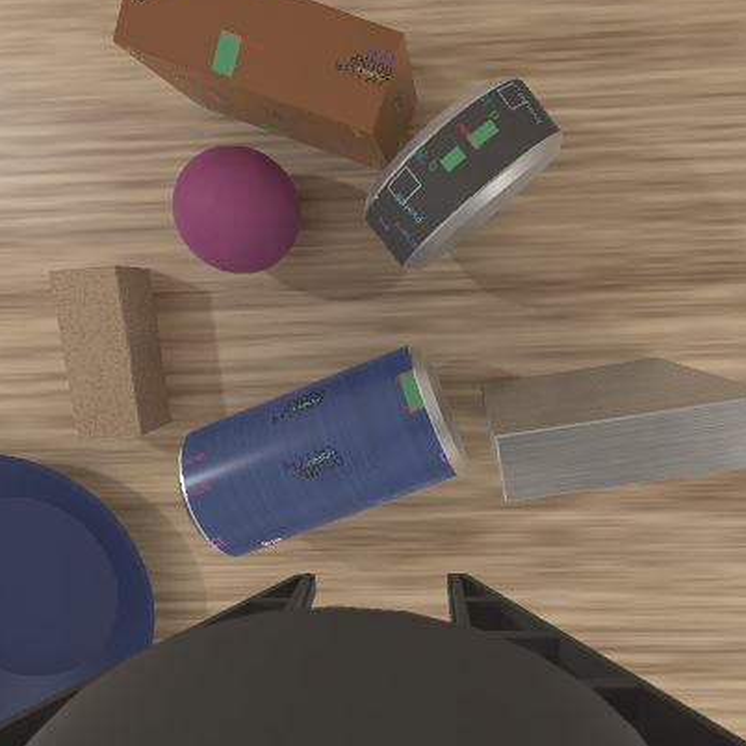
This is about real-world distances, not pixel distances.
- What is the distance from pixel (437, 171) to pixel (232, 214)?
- 91 millimeters
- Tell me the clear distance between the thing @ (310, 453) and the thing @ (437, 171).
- 33 millimeters
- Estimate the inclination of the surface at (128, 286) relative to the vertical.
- 1 deg
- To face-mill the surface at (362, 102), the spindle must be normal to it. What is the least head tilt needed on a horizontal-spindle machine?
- 90 deg
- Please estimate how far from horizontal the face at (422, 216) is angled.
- 34 deg
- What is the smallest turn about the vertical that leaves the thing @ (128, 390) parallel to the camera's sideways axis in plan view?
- 85 deg
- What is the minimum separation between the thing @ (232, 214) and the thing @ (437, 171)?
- 34 millimeters
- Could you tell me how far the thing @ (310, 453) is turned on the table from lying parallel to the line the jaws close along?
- 22 deg
